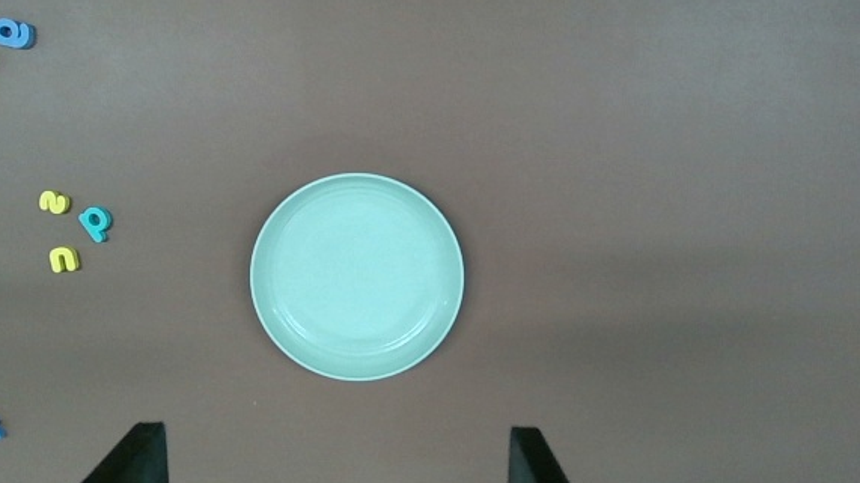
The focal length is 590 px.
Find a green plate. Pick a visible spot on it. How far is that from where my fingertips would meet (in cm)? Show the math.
Where the fingertips would meet: at (343, 440), depth ≈ 16.4 cm
Green plate: at (356, 276), depth ≈ 56.0 cm
Forward = object depth - fingertip depth = 56.0 - 16.4 = 39.6 cm
Right of the fingertips ≈ -1.4 cm
Down from the fingertips ≈ -1.4 cm
Straight-line distance = sqrt(forward^2 + right^2 + down^2) = sqrt(39.6^2 + (-1.4)^2 + (-1.4)^2) = 39.6 cm
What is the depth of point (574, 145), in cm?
54.0
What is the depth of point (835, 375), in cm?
56.7
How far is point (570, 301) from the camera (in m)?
0.563
